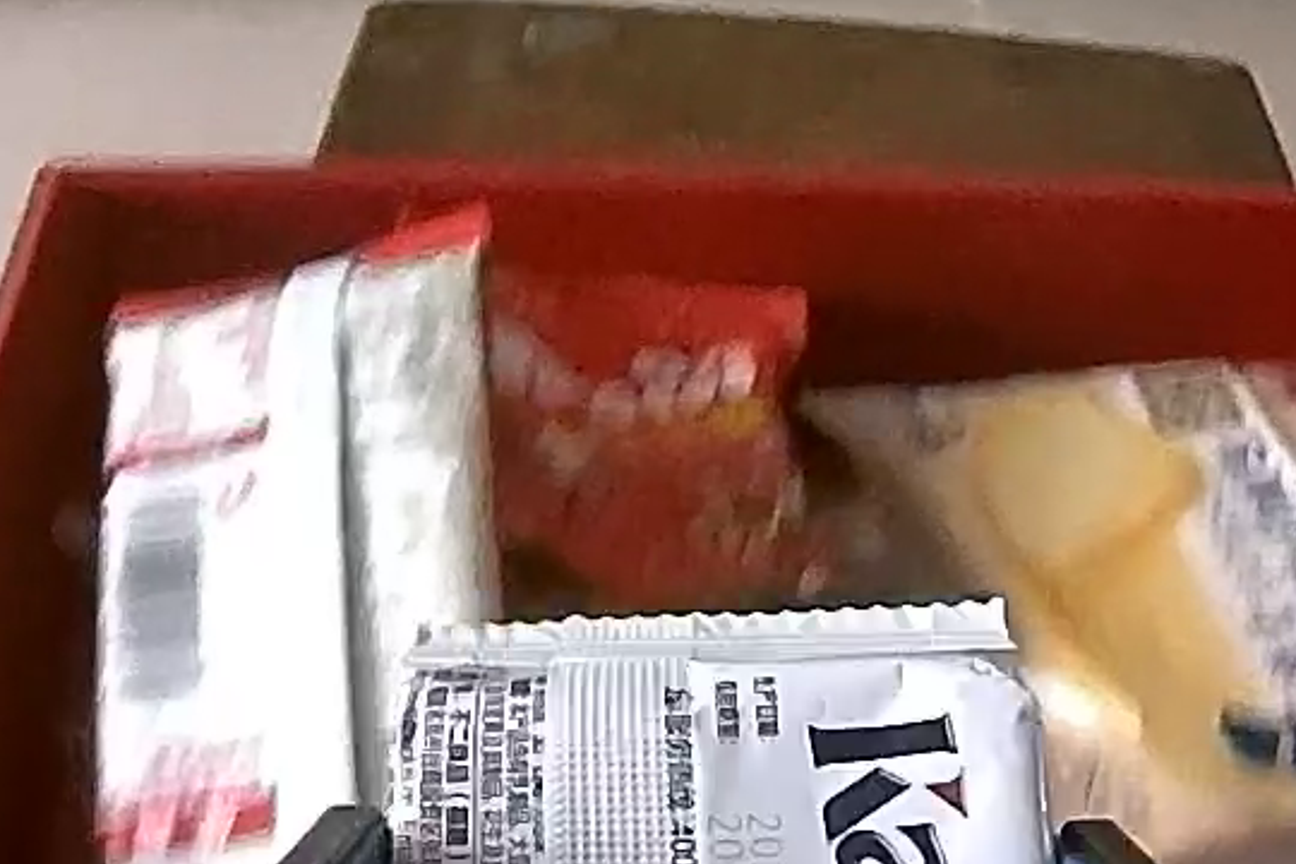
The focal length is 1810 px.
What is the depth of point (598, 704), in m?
0.153
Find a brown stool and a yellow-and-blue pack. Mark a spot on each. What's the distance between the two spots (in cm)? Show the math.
Brown stool: pixel (814, 87), depth ≈ 51.2 cm
Yellow-and-blue pack: pixel (1222, 603), depth ≈ 27.5 cm
Gap across the image ≈ 13.9 cm
Depth gap = 51.2 - 27.5 = 23.7 cm
Straight-line distance = √(gap across the image² + depth gap²) = √(13.9² + 23.7²) = 27.5 cm
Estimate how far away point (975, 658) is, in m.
0.155
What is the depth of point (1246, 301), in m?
0.358
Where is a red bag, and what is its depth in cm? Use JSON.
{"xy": [646, 435], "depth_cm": 28.2}
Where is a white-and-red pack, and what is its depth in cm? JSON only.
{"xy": [190, 555], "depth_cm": 24.0}
